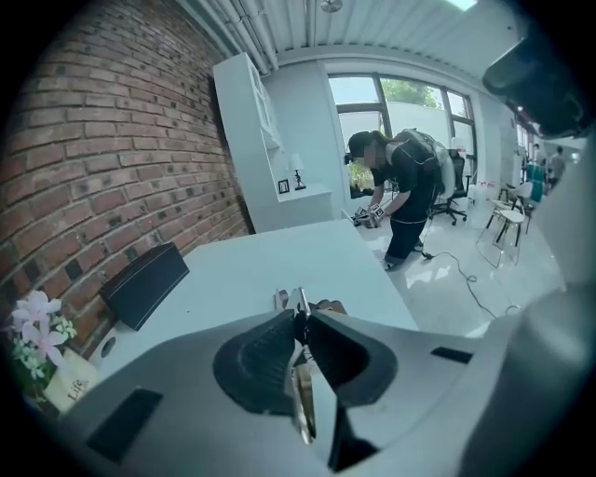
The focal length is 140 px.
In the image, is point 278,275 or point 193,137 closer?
point 278,275

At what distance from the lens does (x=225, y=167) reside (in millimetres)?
840

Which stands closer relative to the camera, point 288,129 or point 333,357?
point 333,357

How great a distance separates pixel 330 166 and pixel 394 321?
2159 millimetres

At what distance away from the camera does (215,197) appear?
719 mm

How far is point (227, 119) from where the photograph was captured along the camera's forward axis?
2.279ft

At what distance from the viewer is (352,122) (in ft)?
6.025

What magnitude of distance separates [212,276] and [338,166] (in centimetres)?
214.9

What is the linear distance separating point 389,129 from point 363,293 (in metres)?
2.979

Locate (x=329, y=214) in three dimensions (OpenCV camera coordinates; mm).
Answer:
(204, -175, 963)

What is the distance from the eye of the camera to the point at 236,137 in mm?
751

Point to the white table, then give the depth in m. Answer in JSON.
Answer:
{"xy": [271, 261], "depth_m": 0.302}

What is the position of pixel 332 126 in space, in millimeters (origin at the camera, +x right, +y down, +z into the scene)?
(471, -1629, 1666)

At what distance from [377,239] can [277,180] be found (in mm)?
1452

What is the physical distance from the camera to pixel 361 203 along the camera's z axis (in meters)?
2.174

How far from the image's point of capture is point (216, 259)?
367 millimetres

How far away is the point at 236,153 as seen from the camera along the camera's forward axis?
0.798 m
